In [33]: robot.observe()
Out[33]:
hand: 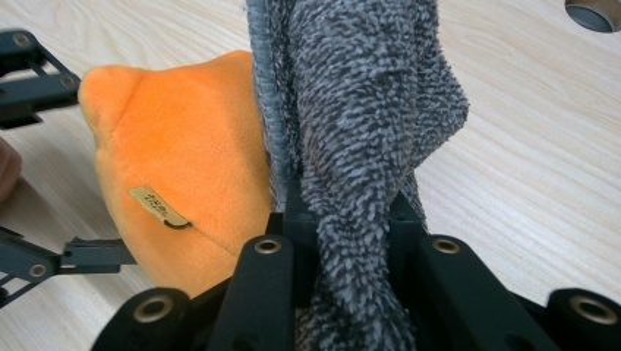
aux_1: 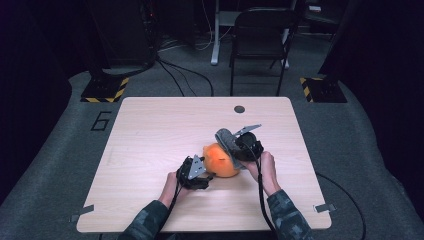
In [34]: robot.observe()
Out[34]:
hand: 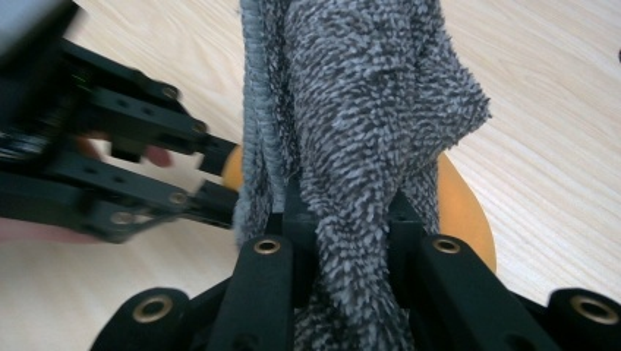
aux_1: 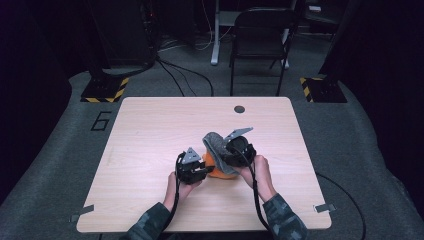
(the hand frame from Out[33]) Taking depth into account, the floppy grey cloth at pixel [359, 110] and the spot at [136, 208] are 98 mm apart.
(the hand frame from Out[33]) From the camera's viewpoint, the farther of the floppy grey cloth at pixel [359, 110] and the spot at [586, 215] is the spot at [586, 215].
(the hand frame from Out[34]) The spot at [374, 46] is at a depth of 79 mm.
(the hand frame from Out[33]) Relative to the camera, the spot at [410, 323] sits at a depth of 72 mm.
